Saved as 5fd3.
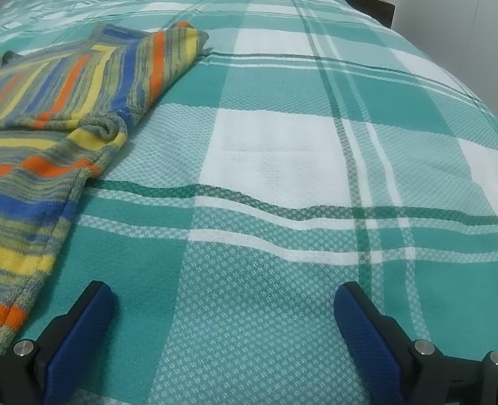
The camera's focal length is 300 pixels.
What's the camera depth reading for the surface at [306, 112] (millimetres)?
181
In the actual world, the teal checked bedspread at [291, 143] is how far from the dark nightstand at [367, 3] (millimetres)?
1450
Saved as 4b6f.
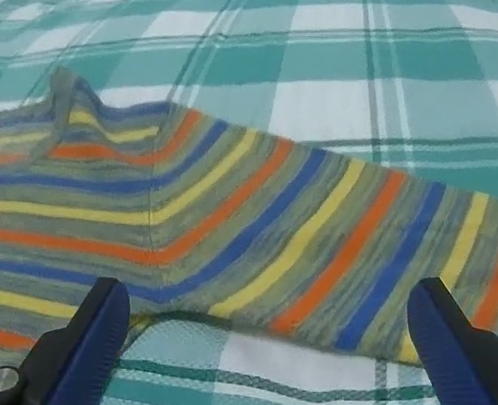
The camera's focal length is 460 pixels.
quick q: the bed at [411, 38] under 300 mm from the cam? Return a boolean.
false
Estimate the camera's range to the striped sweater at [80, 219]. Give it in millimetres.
290
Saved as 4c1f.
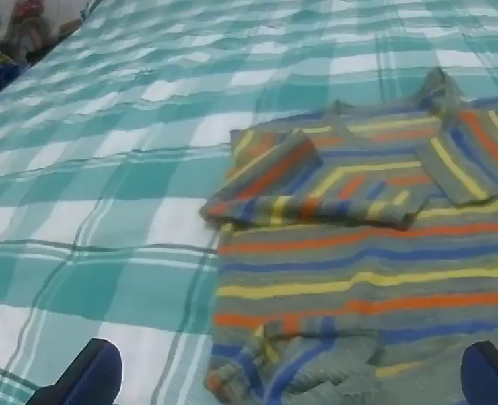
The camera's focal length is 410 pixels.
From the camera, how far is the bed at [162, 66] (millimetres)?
862
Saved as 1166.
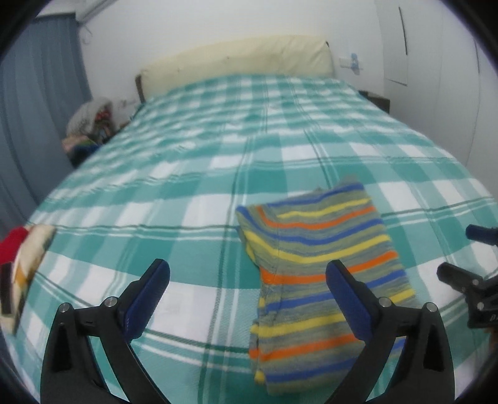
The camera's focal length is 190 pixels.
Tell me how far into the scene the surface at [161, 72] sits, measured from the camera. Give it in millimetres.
1261
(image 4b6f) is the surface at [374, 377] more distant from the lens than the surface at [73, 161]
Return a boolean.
false
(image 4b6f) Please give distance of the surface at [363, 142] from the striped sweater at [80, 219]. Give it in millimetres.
195
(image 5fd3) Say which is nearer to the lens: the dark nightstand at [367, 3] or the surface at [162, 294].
surface at [162, 294]
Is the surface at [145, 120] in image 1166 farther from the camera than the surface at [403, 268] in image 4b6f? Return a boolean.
true
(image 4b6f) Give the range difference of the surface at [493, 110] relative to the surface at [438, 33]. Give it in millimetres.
-92
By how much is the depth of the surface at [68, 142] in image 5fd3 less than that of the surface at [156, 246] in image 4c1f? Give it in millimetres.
267
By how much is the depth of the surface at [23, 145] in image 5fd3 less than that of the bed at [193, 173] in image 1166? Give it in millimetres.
299
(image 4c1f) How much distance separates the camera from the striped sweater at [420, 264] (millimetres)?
305
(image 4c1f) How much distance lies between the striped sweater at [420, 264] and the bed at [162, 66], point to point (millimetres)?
738
